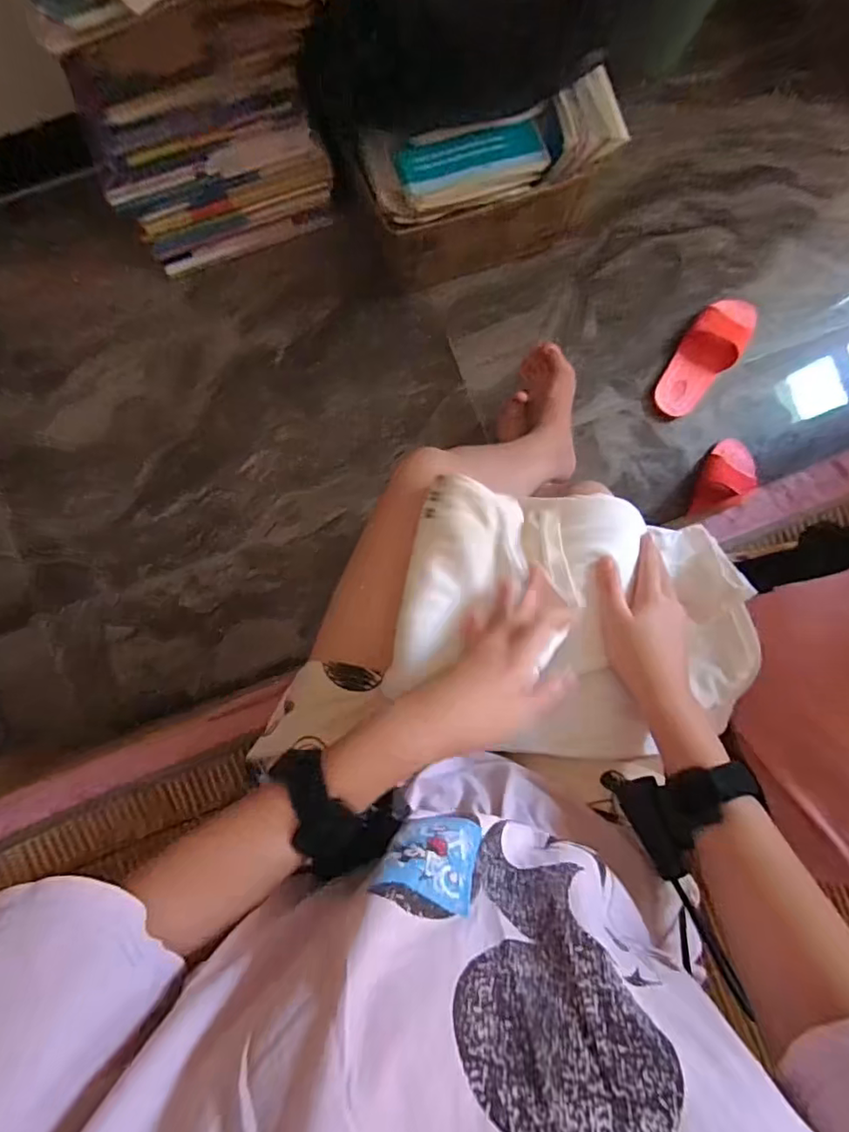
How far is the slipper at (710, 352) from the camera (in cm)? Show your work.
Edge pixels: (748, 302), (659, 416)
Actual size across the line of sight: about 24.4 cm
Size in the image = sqrt((748 - 659)^2 + (416 - 302)^2) = 145 px
Focal length: about 570 px
Depth = focal length * actual size / size in the image = 570 * 24.4 / 145 = 95.9 cm
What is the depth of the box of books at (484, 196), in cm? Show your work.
Edge pixels: (375, 215), (629, 134)
Actual size across the line of sight: about 40.4 cm
Size in the image = sqrt((629 - 375)^2 + (215 - 134)^2) = 267 px
Depth = focal length * actual size / size in the image = 570 * 40.4 / 267 = 86.2 cm
